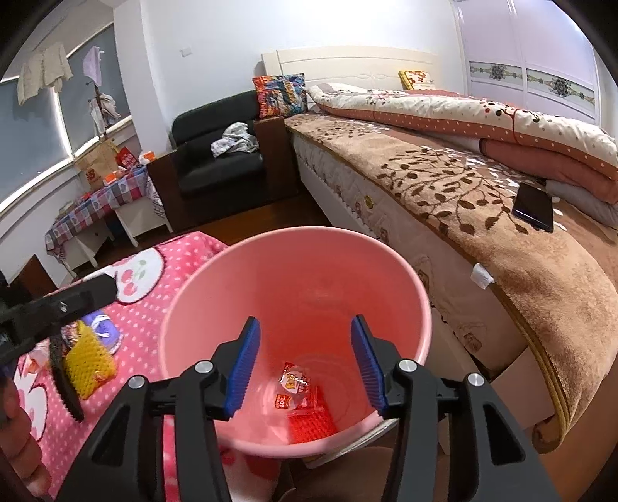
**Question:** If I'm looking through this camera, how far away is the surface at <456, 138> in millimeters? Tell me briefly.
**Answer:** Roughly 466 mm.

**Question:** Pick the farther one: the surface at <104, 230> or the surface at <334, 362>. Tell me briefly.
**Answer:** the surface at <104, 230>

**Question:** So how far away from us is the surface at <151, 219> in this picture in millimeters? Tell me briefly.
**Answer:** I'd say 1408 mm.

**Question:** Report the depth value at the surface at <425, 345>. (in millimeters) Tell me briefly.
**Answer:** The surface at <425, 345> sits about 129 mm away.

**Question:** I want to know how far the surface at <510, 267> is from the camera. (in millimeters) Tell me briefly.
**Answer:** Its depth is about 197 mm.

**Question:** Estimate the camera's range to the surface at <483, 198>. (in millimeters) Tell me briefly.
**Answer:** 279 mm or so.

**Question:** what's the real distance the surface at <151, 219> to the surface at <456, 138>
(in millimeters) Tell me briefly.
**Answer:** Somewhere around 1762 mm.

